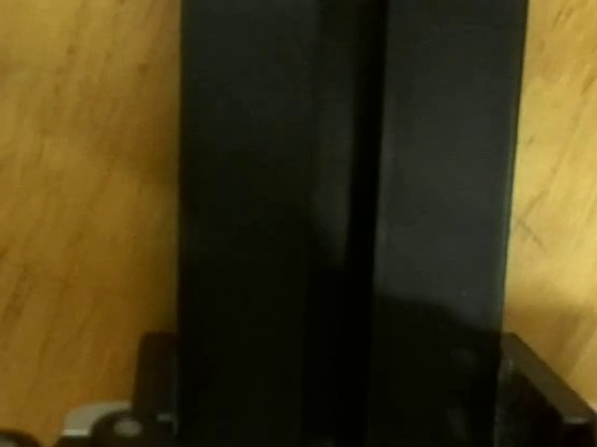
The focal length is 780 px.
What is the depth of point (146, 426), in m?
0.121
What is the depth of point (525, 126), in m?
0.162
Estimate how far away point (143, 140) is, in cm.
16.1
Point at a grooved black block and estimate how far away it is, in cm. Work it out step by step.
Pixel: (455, 17)
Edge pixels: (374, 256), (503, 264)
Span in the image = √((503 - 374)² + (264 - 256)²) = 129 px
Real span ≈ 2.5 cm
Depth = focal length × real span / span in the image = 780 × 2.5 / 129 = 15.1 cm
